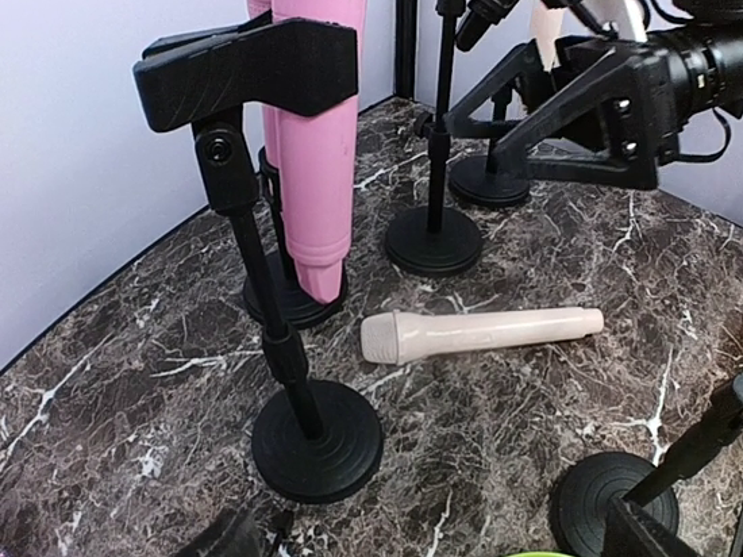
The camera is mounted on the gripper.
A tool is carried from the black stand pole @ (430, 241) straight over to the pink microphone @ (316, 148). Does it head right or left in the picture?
Left
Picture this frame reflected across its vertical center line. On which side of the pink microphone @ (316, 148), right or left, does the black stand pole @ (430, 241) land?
Left
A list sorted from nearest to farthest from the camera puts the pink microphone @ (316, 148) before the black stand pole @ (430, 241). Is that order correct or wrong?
Correct
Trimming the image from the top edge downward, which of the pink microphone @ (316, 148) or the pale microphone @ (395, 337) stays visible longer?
The pale microphone
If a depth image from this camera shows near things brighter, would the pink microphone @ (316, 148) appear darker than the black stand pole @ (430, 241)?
No
